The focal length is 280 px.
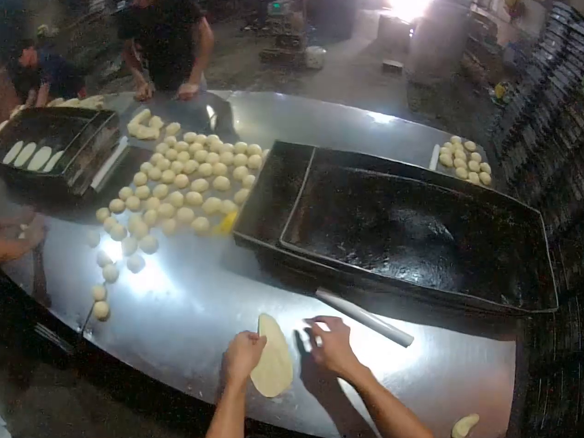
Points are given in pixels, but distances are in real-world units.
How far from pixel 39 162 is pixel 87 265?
58.7 cm

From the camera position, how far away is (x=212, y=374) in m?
0.565

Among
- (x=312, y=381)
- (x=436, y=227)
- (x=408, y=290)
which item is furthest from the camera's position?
(x=436, y=227)

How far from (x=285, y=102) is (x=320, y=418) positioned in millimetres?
1231

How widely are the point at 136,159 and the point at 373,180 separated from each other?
0.930m

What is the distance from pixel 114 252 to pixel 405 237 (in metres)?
0.830

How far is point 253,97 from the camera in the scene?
1.266 m

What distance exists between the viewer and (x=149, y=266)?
0.715 metres

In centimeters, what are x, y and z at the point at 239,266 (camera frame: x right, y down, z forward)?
(-13.3, 12.3, 71.2)

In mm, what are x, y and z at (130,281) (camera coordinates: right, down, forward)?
(-449, 171, 684)

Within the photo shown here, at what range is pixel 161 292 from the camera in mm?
674

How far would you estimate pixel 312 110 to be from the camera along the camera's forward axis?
1.204 m

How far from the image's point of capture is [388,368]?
58.0 centimetres

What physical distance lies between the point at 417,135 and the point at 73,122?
1.486 metres

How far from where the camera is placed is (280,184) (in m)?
0.732

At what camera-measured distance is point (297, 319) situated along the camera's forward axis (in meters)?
0.645

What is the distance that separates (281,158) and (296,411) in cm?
63.6

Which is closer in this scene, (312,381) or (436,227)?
(312,381)

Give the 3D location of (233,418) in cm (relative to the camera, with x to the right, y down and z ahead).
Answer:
(-9.6, 34.1, 39.0)

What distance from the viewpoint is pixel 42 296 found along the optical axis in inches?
25.51

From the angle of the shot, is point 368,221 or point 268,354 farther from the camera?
point 368,221

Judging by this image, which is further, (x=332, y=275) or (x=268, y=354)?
(x=332, y=275)

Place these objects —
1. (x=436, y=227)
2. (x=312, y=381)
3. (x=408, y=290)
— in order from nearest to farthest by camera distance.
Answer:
(x=312, y=381), (x=408, y=290), (x=436, y=227)
